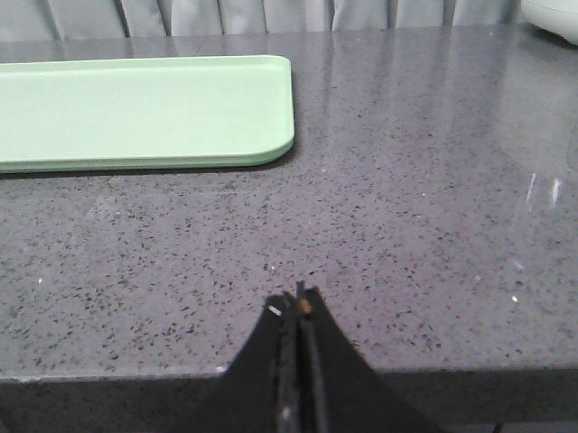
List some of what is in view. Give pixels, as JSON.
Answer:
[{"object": "tray", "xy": [181, 108]}]

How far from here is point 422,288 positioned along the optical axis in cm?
20.8

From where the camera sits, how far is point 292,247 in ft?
0.779

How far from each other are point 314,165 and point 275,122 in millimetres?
82

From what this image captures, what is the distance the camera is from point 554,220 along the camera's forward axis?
0.250m

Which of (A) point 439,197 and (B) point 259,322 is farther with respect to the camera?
(A) point 439,197

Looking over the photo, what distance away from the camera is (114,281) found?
0.219 metres

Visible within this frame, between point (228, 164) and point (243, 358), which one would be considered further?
point (228, 164)

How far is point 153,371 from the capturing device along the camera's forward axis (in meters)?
0.175

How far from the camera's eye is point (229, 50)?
611mm

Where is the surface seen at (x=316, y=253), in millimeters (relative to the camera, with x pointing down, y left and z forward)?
(25, -16, 233)

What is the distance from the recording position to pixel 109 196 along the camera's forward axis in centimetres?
29.0

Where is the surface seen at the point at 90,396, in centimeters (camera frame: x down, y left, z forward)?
(7.5, 7.7, 17.6)

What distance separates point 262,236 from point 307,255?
1.19 inches

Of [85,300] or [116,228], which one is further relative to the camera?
[116,228]

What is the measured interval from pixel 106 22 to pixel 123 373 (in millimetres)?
666

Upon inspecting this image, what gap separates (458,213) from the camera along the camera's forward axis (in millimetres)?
258

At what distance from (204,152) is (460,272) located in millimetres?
201
